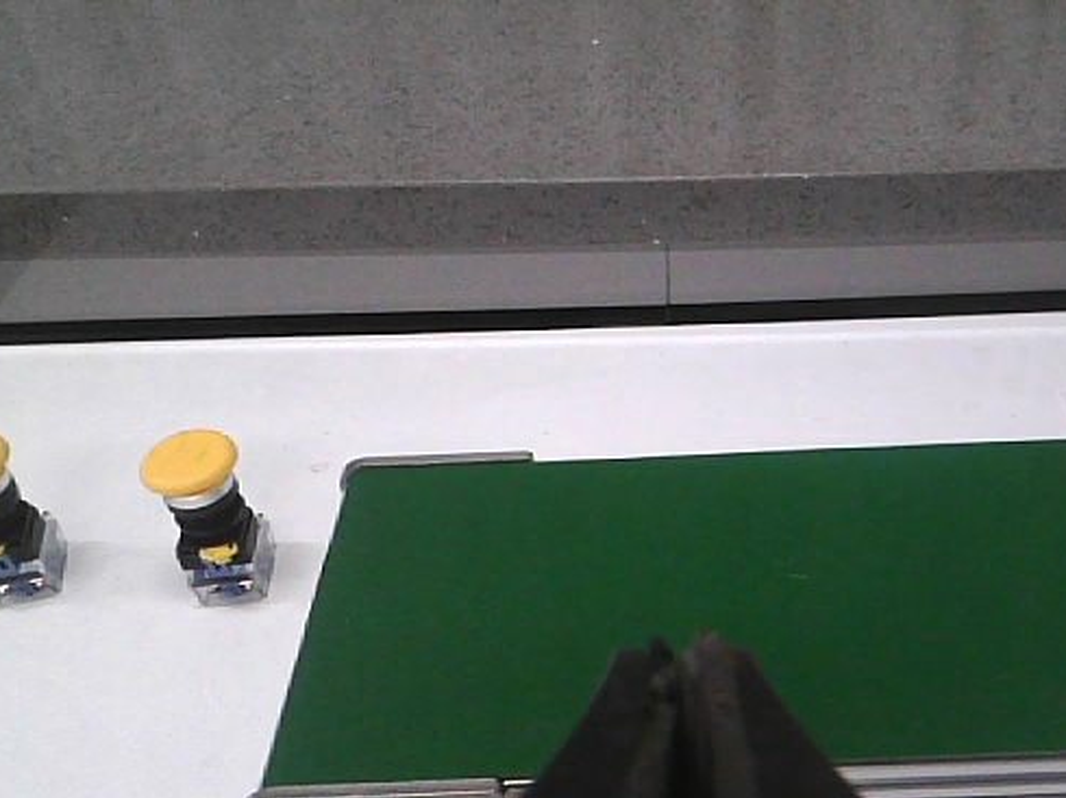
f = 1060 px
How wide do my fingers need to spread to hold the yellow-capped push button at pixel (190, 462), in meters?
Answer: roughly 0.036 m
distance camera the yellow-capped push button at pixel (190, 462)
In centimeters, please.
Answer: The yellow-capped push button at pixel (190, 462) sits about 44.4 cm away.
